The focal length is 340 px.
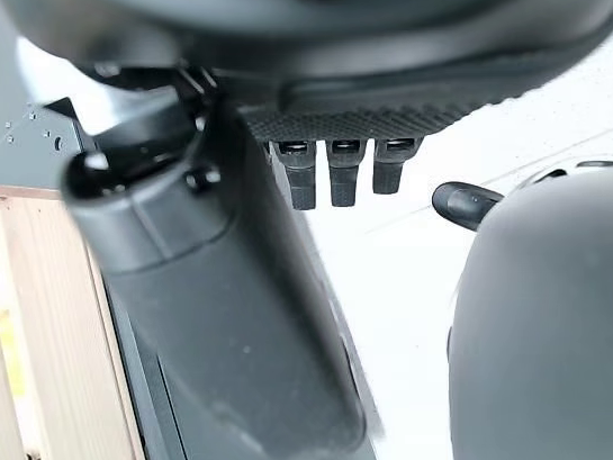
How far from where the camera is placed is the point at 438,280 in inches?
22.74

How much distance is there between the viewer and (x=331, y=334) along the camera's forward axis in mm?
92

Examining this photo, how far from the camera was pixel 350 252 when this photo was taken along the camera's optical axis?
642 mm

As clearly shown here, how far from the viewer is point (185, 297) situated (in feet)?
0.215

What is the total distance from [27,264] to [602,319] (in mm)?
368

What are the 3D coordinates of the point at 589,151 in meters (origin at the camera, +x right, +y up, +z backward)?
(0.412, 0.114, -0.500)

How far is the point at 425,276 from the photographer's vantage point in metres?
0.586

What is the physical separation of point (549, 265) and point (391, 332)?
560 mm

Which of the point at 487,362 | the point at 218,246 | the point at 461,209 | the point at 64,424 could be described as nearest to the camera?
the point at 218,246

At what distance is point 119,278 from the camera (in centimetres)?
6.3

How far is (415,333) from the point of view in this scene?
0.593 m

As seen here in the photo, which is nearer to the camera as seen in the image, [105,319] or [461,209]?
[105,319]

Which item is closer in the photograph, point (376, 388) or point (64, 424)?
point (64, 424)

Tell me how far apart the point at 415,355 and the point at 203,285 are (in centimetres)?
60.7

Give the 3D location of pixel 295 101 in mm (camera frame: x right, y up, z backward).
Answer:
(-2, 24, -65)

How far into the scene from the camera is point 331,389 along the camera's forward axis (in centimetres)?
9.6

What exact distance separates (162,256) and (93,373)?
11.82 inches

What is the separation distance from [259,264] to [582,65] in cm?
65.1

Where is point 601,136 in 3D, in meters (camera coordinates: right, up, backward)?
(0.424, 0.134, -0.495)

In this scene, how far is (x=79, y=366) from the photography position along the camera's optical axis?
10.99 inches

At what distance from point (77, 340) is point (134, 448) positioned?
105 mm

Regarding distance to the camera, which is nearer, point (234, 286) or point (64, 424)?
point (234, 286)

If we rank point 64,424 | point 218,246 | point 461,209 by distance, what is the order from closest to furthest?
1. point 218,246
2. point 64,424
3. point 461,209
